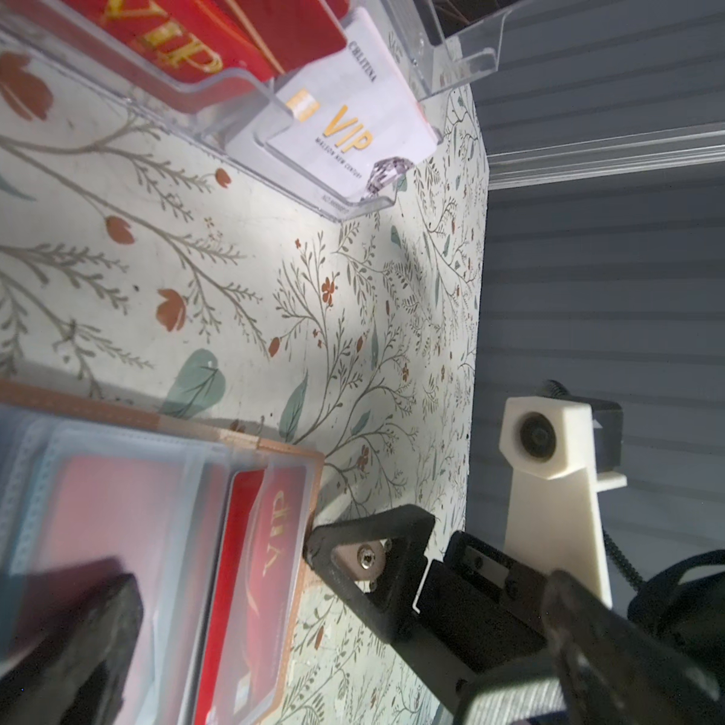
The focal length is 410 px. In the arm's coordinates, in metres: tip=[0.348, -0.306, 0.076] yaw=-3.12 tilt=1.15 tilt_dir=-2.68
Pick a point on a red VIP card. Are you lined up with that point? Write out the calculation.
Red VIP card: at (292, 28)
Where the gripper would land if it went straight down: (189, 553)
Offset right in the image ≈ -0.001 m
Offset up in the image ≈ 0.120 m
Image right, in the arm's axes = (cos(yaw), sin(yaw)) = (cos(-3.12), sin(-3.12)) = (-1.000, -0.022)
Image up, in the arm's axes = (-sin(yaw), cos(yaw)) = (0.022, -1.000)
Move = offset right * image right + offset up * image up = -0.001 * (-1.000, -0.022) + 0.120 * (0.022, -1.000) = (0.004, -0.120) m
Goal = tip + move = (0.348, -0.306) + (0.004, -0.120) = (0.352, -0.426) m
Length of the move = sqrt(0.004^2 + (-0.120)^2) = 0.120 m
Lined up (within 0.02 m)? 0.120 >= 0.02, so no
